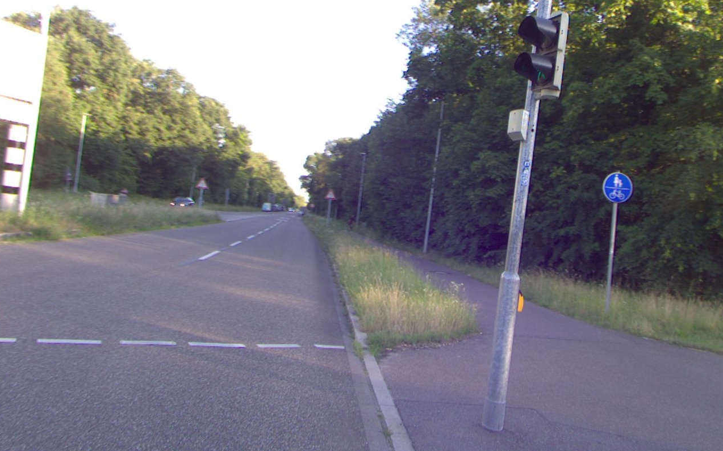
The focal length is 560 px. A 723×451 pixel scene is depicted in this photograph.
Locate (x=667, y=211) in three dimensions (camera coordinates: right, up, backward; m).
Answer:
(8.79, 0.39, -15.57)

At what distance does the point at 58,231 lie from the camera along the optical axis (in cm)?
1370

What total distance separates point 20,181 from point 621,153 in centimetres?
1735

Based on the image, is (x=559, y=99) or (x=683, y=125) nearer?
(x=559, y=99)

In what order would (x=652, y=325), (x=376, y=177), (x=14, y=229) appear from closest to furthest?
(x=652, y=325) → (x=14, y=229) → (x=376, y=177)

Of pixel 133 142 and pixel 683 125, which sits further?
pixel 133 142

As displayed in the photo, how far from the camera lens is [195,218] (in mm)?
32903

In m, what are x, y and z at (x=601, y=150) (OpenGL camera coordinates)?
(8.10, 2.45, -18.37)

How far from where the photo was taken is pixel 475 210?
70.6 ft

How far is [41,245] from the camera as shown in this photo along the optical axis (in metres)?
12.5

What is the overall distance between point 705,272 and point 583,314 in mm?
7659

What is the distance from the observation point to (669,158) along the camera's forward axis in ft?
56.5

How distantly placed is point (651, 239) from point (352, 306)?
11225mm

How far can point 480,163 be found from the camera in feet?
68.1

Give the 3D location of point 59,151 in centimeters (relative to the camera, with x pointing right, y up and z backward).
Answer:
(-3221, 771, -6200)

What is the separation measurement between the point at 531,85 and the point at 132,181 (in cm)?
7628

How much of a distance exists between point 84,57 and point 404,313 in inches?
2638

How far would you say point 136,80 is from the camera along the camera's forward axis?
80.1 meters

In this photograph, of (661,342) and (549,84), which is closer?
(549,84)

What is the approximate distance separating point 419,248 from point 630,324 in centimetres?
2341

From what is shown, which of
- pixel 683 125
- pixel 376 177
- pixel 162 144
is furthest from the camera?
pixel 162 144

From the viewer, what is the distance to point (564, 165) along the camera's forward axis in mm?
19548

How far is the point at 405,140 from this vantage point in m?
34.2
